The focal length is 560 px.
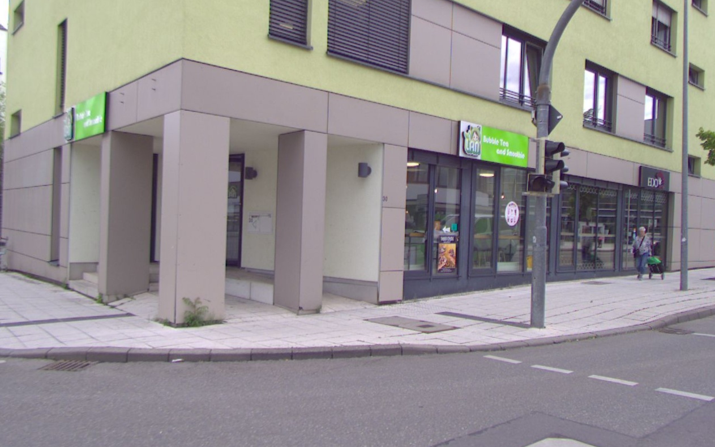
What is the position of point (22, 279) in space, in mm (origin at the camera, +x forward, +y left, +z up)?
(14146, 8579, -1384)

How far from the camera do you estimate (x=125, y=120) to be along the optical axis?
33.8ft

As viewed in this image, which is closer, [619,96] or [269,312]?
[269,312]

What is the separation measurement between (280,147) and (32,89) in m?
9.82

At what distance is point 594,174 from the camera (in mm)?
17028

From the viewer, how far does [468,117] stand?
12801mm

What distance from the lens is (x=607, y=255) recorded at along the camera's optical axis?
61.1ft

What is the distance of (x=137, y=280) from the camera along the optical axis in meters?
11.2

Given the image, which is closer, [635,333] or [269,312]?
[635,333]

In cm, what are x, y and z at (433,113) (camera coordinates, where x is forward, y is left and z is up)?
(1220, -163, 229)

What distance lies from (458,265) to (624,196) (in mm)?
8413

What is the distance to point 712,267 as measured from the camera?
22.2 m

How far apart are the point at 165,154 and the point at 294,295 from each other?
10.7ft

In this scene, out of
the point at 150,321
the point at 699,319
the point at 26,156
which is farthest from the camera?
the point at 26,156

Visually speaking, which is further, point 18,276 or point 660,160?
point 660,160

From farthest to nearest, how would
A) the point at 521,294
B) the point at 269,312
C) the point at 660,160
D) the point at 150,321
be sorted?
the point at 660,160 > the point at 521,294 > the point at 269,312 > the point at 150,321

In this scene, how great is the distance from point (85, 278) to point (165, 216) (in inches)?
211

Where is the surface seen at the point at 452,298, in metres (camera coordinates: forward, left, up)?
(12.02, -2.01, -1.55)

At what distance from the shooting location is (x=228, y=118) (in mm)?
9000

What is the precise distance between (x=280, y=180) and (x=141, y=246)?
10.7 feet

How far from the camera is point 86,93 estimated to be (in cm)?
1209

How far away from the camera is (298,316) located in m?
9.51

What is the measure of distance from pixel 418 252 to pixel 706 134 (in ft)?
38.4
